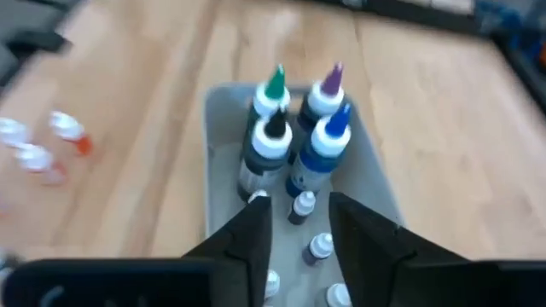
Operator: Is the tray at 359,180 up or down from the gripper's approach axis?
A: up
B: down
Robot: B
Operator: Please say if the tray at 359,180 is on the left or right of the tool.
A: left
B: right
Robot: B
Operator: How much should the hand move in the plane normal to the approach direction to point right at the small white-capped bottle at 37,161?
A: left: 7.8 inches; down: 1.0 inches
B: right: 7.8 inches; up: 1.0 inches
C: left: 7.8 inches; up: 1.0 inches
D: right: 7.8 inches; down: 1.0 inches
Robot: A
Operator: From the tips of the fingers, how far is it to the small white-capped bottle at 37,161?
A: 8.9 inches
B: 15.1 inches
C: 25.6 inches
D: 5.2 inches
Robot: A
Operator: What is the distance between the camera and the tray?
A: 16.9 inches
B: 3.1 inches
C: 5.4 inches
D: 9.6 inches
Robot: D
